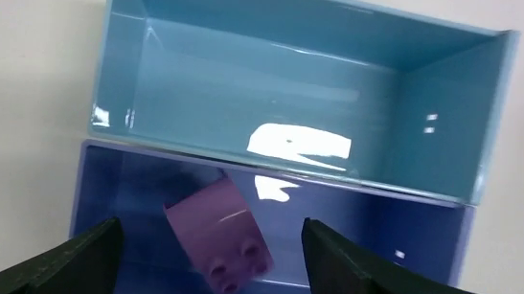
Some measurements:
How far do I need to slide sideways to line up with the blue tray at (241, 70)? In metres, please. Tell me briefly.
Answer: Maybe 0.016 metres to the right.
Tool tip moves 0.25 metres along its heading. Still short of the blue tray at (241, 70) afterwards? True or false?
Answer: False
